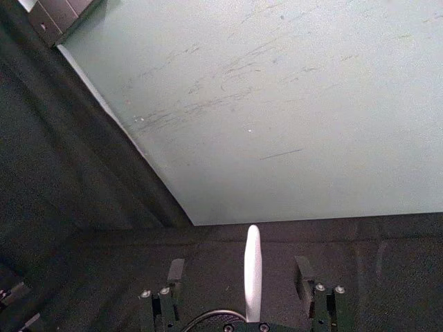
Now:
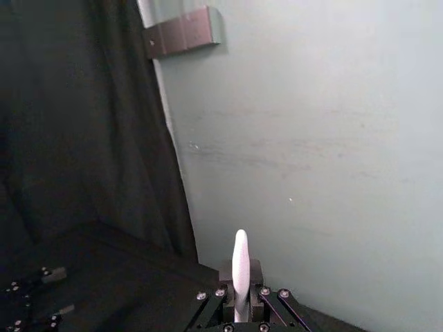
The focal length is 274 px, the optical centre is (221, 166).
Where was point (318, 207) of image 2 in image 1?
[278, 126]
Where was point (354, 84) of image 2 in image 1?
out of view
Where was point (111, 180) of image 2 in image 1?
[72, 186]
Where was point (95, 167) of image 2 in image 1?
[49, 180]
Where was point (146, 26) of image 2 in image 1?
[28, 10]
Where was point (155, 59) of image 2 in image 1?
[58, 45]
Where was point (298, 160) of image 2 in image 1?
[238, 85]
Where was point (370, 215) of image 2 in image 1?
[329, 111]
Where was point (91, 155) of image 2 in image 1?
[39, 169]
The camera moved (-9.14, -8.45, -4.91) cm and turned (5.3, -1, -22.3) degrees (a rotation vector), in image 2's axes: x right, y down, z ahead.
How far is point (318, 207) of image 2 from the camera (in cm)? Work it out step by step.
Match in image 1: (278, 126)
Lens distortion: small
With the camera's turn undone = (278, 126) rotated by (-5.3, 1, 22.3) degrees = (289, 176)
Shift in y = 176 - 207 = -31 px
Pixels from centre = 176 - 166 = 10 px
Depth = (focal length * move down - pixels from centre * move ahead) / shift = (274 * (-8.45) - 10 * (-4.91)) / (-31) = (-2315.3 - (-49.1)) / (-31) = -2266.2 / (-31) = 73.1 cm
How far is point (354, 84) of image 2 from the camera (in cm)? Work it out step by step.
Match in image 1: out of view, so can't triangulate
Depth by eye ~ 58.1 cm
